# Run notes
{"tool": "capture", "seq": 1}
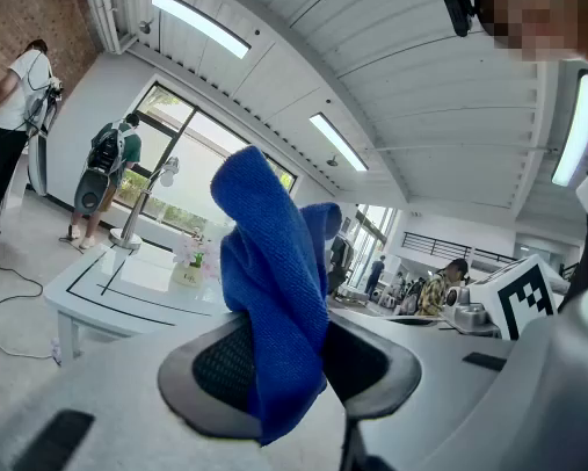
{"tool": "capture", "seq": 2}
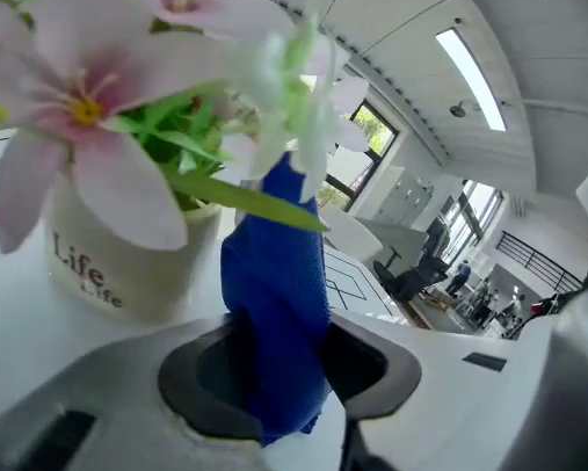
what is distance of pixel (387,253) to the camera about 2.46 m
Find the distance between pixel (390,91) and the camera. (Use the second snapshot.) about 2.04 m
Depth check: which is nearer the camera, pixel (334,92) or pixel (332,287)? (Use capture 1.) pixel (334,92)
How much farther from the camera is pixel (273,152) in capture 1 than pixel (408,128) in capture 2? 0.93 m
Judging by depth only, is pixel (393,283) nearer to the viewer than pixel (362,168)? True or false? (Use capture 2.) true
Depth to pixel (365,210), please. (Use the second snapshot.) about 2.87 m
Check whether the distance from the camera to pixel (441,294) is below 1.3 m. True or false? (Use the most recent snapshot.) false
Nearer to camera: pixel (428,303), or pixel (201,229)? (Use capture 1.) pixel (428,303)
